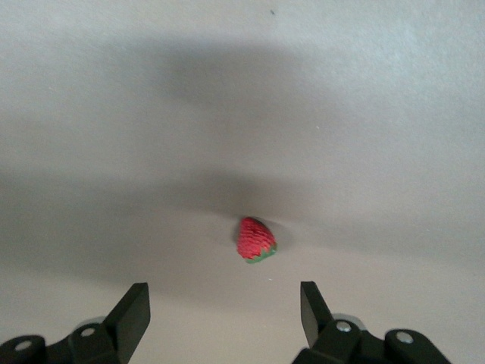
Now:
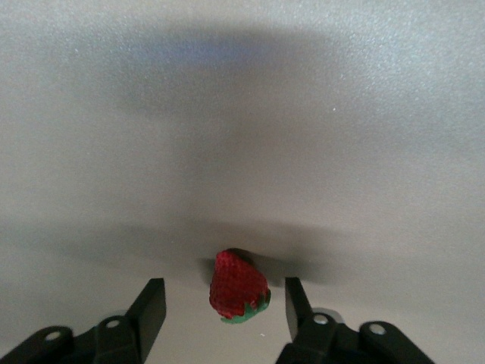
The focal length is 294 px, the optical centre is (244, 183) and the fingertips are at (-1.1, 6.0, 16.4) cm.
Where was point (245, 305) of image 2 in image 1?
[261, 247]
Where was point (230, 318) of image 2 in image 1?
[250, 258]
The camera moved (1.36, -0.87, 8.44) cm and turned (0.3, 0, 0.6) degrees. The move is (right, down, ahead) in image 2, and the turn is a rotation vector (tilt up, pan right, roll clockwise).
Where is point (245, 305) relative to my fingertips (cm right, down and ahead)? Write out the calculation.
Same point in image 1: (261, 247)
Lens distortion: small
Corrected for the turn = (261, 247) rotated by (-0.3, 0, -0.6) degrees = (262, 248)
Disparity in y = 248 - 305 = -57 px
Pixels from centre = 248 - 183 = 65 px
Depth = (focal length × move down - pixels from centre × move ahead) / disparity = (294 × (-0.87) - 65 × 8.44) / (-57) = (-255.78 - 548.6) / (-57) = -804.38 / (-57) = 14.1 cm
Right of the camera = (x - centre x) × depth / focal length = (245 - 244) × 14.1 / 294 = 0.0 cm
Down from the camera = (y - centre y) × depth / focal length = (305 - 183) × 14.1 / 294 = 5.9 cm
From the fingertips = (right, down, depth) - fingertips = (0.0, 5.9, 14.1) - (-1.1, 6.0, 16.4) = (1.1, -0.1, -2.3) cm
Would the fingertips close on that exact spot? yes
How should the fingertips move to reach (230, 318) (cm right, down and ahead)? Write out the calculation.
Same point in image 1: (250, 258)
Lens distortion: small
Corrected for the turn = (250, 258) rotated by (-0.3, 0, -0.6) degrees = (251, 260)
Disparity in y = 260 - 318 = -58 px
Pixels from centre = 260 - 183 = 77 px
Depth = (focal length × move down - pixels from centre × move ahead) / disparity = (294 × (-0.87) - 77 × 8.44) / (-58) = (-255.78 - 649.88) / (-58) = -905.66 / (-58) = 15.6 cm
Right of the camera = (x - centre x) × depth / focal length = (230 - 244) × 15.6 / 294 = -0.7 cm
Down from the camera = (y - centre y) × depth / focal length = (318 - 183) × 15.6 / 294 = 7.2 cm
From the fingertips = (right, down, depth) - fingertips = (-0.7, 7.2, 15.6) - (-1.1, 6.0, 16.4) = (0.4, 1.2, -0.8) cm
Would the fingertips close on that exact spot? maybe
